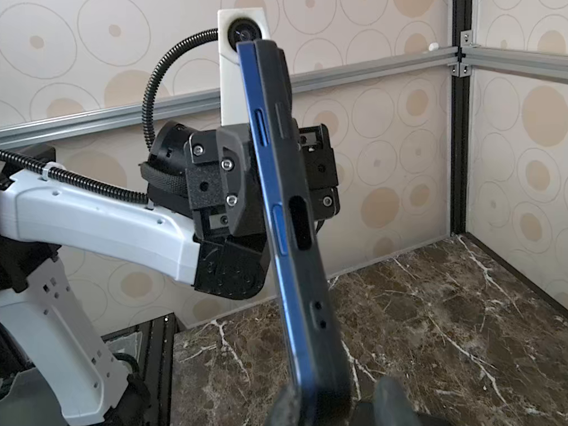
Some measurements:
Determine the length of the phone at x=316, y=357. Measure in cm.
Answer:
14 centimeters
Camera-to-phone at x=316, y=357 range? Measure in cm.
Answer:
10 centimeters
